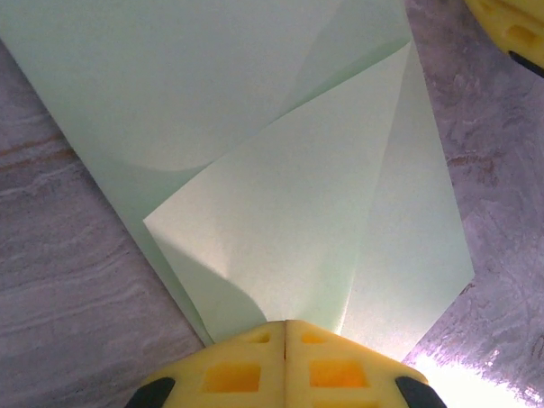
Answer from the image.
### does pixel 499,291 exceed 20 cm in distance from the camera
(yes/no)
No.

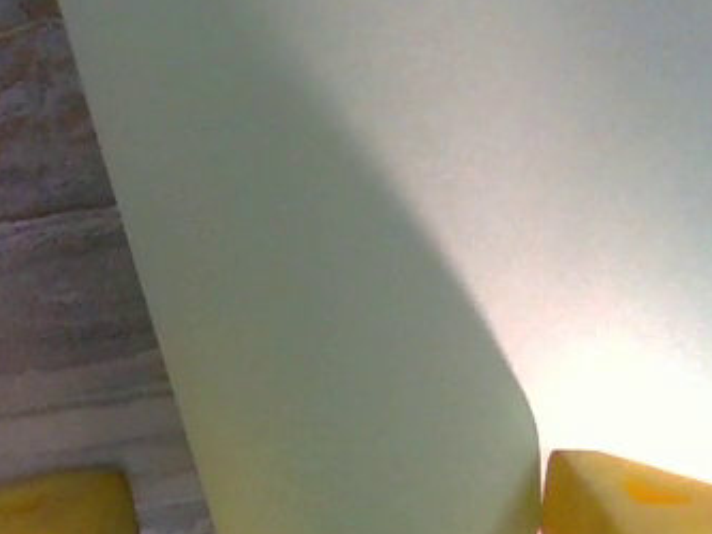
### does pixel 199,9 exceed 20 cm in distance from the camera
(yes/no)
No.

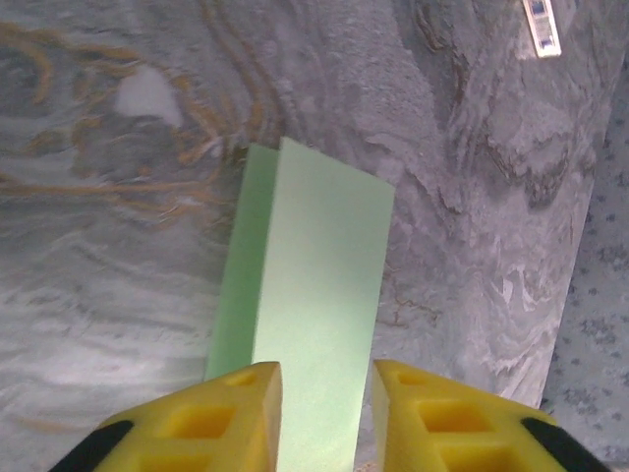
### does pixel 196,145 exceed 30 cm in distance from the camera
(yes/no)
No.

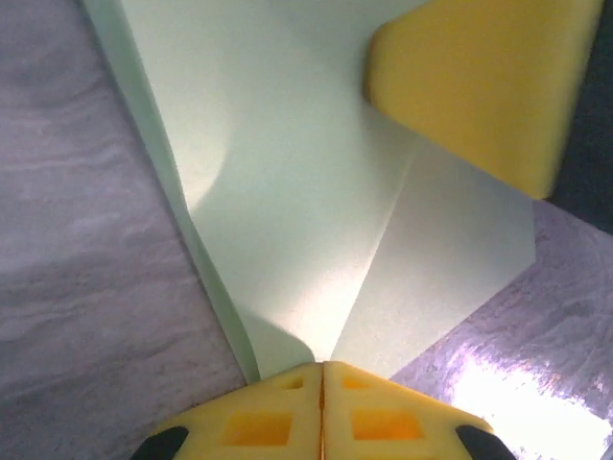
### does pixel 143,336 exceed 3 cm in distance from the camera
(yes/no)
Yes.

